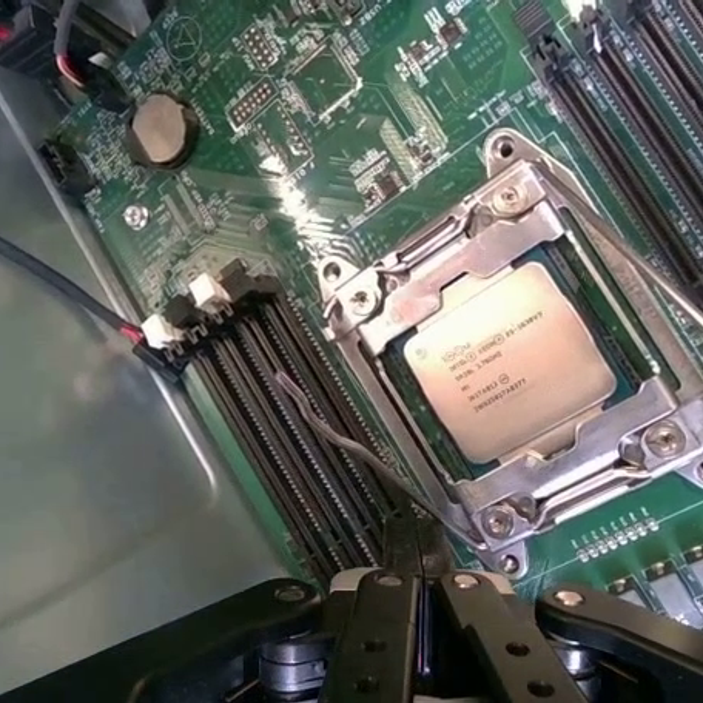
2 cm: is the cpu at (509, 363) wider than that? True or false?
True.
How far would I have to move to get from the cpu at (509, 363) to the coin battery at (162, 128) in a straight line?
Around 12.3 cm.
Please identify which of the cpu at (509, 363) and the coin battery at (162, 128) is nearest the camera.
The cpu.
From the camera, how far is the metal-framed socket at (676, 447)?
Around 14.2 cm.
